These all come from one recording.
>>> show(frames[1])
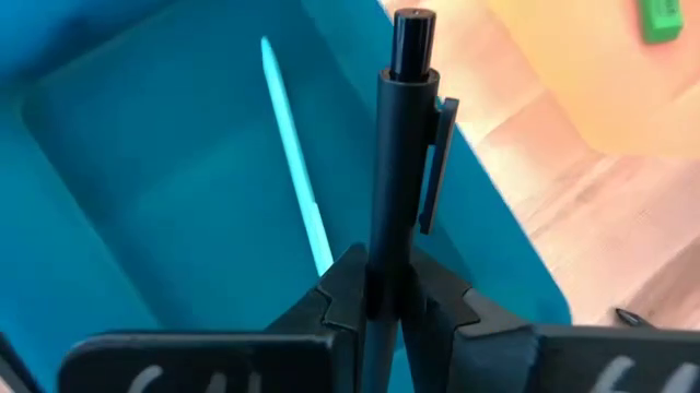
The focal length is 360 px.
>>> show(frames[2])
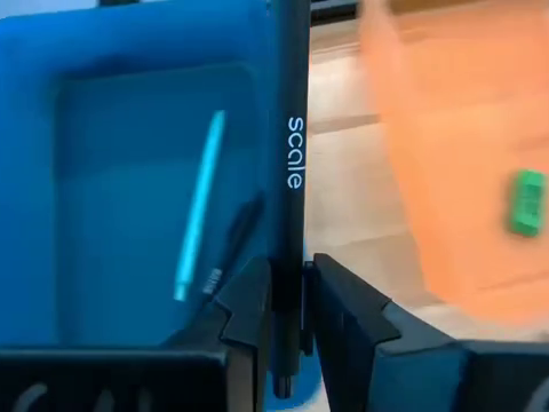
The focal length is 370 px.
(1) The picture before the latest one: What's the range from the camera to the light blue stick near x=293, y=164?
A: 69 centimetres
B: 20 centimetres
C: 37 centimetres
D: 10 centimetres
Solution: B
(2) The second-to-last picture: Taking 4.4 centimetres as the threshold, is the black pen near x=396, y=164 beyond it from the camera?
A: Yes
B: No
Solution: A
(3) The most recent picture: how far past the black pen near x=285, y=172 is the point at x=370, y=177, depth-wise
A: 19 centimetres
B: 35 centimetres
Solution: A
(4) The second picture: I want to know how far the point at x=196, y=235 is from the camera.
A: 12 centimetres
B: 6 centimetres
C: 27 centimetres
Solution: C
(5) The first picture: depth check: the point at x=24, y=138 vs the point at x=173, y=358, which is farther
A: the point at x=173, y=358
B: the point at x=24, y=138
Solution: B
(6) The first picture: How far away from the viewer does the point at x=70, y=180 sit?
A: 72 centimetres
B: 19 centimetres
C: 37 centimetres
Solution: B
